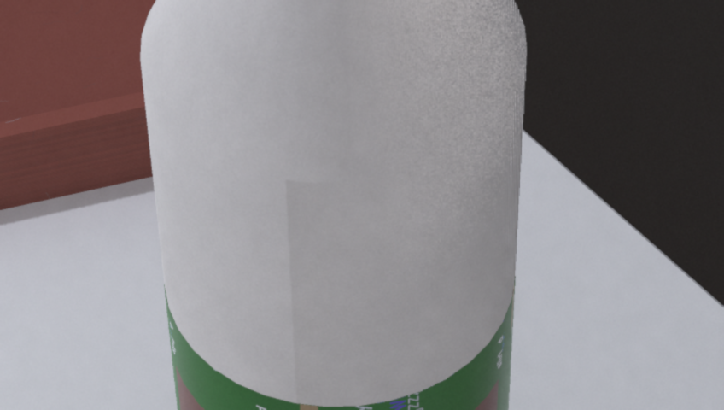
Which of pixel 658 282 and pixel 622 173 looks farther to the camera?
pixel 622 173

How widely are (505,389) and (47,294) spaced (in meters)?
0.24

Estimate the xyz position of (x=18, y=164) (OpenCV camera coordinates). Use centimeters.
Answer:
(-11.7, -1.4, 82.4)

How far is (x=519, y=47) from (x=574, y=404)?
252 mm

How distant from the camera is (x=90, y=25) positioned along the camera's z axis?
2.943 feet

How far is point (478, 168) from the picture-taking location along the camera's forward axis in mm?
540

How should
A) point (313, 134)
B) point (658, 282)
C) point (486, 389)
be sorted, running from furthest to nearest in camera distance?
point (658, 282), point (486, 389), point (313, 134)

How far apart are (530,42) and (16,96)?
515mm

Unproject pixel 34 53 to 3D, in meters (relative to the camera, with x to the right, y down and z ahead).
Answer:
(-0.120, -0.055, 0.887)

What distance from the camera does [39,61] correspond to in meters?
0.88

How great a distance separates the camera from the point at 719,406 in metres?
0.78

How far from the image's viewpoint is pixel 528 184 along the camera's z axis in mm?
843

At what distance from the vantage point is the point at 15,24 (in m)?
0.90

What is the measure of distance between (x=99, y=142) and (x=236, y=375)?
26.1cm

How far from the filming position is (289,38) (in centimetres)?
51.3

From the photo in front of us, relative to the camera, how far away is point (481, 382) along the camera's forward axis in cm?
60.0

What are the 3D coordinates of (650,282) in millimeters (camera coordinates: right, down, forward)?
(96, 26, 811)

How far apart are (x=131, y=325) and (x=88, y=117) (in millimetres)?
73

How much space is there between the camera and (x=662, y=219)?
4.287ft

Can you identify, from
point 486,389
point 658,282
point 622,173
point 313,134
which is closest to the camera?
point 313,134

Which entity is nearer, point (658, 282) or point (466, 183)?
point (466, 183)

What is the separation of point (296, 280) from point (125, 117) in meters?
0.29
